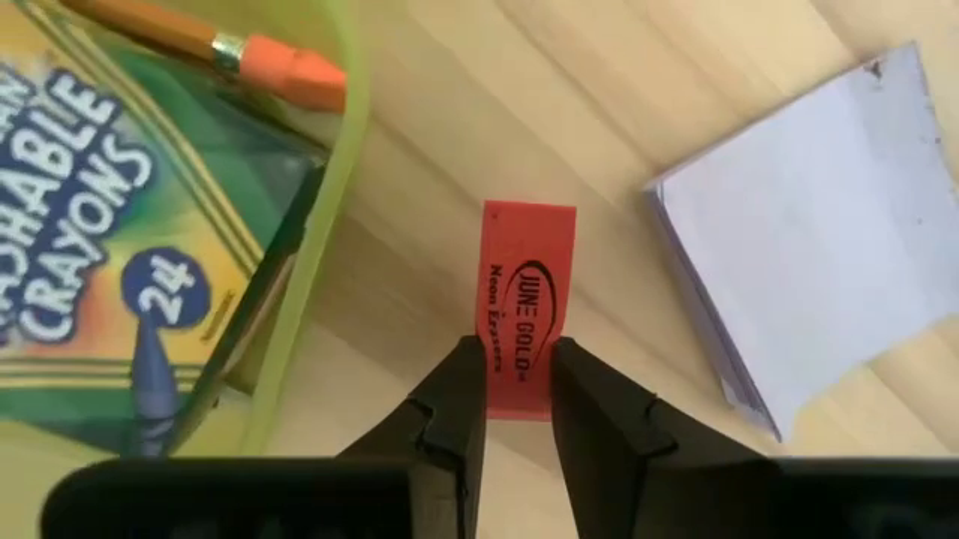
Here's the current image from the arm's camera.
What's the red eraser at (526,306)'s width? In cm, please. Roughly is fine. Approx. 2 cm
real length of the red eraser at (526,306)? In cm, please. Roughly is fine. Approx. 4 cm
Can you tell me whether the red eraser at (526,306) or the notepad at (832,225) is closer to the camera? The red eraser
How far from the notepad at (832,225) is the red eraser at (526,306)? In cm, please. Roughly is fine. Approx. 12 cm
